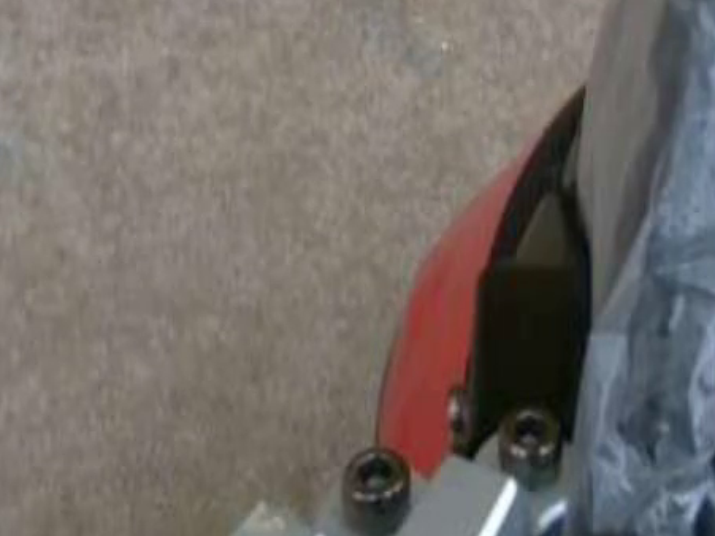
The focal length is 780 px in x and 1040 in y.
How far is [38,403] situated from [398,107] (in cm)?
23.8

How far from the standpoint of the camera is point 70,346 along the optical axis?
41.7cm

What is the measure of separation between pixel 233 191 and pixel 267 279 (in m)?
0.047

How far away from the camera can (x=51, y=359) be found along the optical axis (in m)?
0.414

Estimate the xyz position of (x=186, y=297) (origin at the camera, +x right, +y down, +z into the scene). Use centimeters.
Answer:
(-8.6, 1.1, 43.5)

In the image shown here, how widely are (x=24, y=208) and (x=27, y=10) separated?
10.4cm

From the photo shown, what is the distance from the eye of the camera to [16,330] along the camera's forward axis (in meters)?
0.417

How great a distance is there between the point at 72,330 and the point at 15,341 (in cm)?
2.5

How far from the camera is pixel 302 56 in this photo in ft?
1.671

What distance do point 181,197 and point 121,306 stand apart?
2.27 inches

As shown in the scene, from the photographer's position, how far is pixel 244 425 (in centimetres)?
41.2

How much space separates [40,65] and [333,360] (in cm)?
21.1

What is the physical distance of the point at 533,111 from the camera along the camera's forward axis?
20.46 inches

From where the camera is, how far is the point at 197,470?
0.400 meters

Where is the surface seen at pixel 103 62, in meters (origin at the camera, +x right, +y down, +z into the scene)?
(-0.142, -0.090, 0.485)

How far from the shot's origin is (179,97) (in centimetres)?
48.4

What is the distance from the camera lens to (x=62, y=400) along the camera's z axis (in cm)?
40.6

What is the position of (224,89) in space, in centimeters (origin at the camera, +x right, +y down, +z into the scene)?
(-7.6, -8.1, 49.1)
